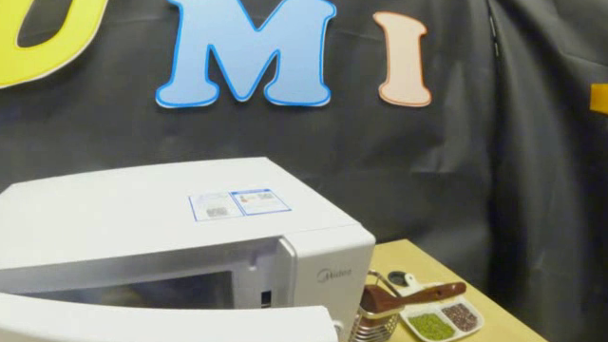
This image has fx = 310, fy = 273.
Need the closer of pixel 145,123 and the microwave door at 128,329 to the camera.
The microwave door at 128,329, by the look of it.

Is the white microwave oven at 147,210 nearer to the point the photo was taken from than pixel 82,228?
nope

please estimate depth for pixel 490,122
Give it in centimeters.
Pixel 490,122 sits about 81.1 centimeters away.

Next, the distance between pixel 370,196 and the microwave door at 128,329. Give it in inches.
Roughly 26.7 inches in a straight line.

